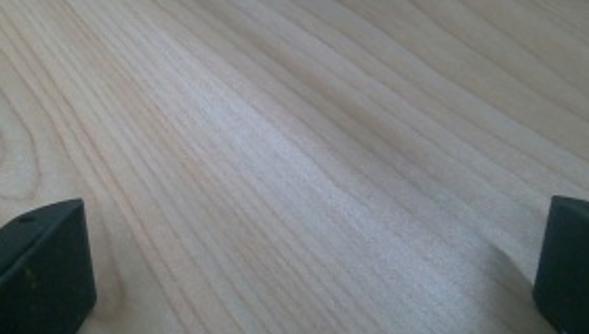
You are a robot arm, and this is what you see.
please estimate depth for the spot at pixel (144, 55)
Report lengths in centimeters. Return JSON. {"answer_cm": 12.2}
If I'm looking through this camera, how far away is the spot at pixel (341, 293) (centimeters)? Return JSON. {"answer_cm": 9.4}
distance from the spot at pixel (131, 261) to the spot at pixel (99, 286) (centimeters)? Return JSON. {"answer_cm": 0.8}
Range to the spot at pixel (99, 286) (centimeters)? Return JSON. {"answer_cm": 9.1}
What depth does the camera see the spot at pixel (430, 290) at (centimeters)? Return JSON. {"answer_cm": 9.5}
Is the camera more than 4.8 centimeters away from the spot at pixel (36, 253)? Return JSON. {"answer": true}
